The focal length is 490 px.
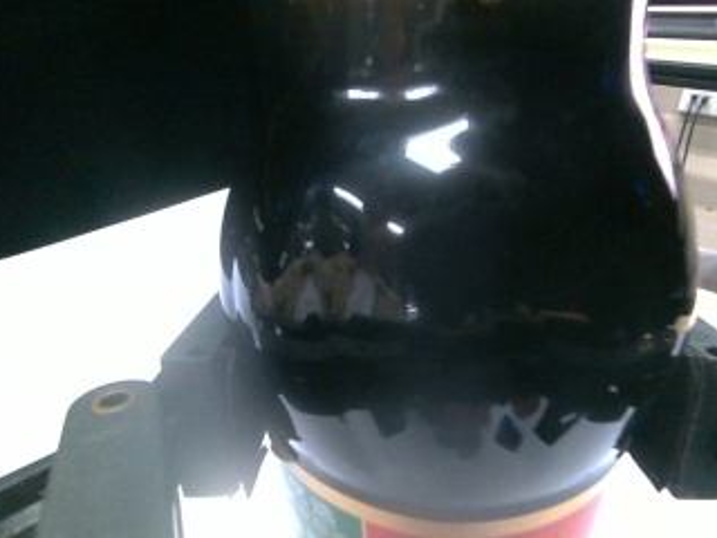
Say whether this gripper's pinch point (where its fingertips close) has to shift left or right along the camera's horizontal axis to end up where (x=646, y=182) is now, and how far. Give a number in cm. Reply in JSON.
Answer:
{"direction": "right", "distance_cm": 1.7}

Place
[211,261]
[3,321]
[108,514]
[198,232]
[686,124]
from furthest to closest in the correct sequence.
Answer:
[686,124] → [198,232] → [211,261] → [3,321] → [108,514]

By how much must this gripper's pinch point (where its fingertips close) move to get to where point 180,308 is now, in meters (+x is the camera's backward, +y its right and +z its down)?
(-0.254, -0.146, 0.022)

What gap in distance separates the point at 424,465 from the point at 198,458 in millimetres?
34

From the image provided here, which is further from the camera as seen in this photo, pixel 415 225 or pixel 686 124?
pixel 686 124

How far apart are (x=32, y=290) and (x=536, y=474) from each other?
1.422ft

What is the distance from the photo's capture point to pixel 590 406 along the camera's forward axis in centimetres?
6.2

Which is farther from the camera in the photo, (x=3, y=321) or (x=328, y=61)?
(x=3, y=321)

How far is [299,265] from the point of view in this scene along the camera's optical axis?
58mm

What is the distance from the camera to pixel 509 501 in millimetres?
69

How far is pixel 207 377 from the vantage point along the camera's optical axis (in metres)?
0.070

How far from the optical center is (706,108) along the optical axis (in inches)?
43.94

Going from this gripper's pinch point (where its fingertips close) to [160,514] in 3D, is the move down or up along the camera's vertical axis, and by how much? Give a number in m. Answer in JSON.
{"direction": "down", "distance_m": 0.018}

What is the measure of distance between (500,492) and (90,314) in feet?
1.194

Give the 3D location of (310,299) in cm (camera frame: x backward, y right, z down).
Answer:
(-5.8, -0.6, 0.4)

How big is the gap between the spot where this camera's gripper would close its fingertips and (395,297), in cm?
5.9

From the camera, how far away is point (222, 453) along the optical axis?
7.4 centimetres

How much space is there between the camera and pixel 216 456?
0.074 metres

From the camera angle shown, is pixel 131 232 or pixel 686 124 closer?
pixel 131 232

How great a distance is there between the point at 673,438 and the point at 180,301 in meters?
0.350

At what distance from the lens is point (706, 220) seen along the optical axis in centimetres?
124.1

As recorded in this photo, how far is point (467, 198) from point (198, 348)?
0.045 meters

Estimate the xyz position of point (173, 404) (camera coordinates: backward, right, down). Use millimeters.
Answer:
(-70, -26, 19)

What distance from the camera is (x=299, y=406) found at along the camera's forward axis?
0.224 feet

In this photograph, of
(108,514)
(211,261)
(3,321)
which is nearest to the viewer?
(108,514)

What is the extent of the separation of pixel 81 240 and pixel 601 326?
19.95 inches

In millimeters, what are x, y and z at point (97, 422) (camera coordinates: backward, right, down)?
(-63, -33, 19)
